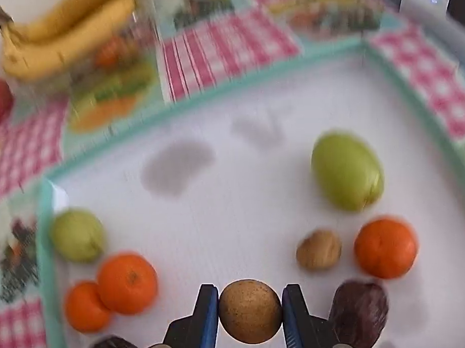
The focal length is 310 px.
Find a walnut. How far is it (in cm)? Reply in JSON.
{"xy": [318, 249], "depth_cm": 16.3}
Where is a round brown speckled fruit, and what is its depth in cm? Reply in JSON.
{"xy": [250, 310], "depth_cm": 11.0}
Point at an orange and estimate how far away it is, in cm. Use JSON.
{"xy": [384, 246], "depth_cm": 14.7}
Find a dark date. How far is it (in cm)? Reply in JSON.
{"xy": [359, 315], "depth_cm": 13.7}
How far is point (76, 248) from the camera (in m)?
0.183
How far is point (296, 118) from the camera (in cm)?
21.8
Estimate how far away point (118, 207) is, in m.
0.221
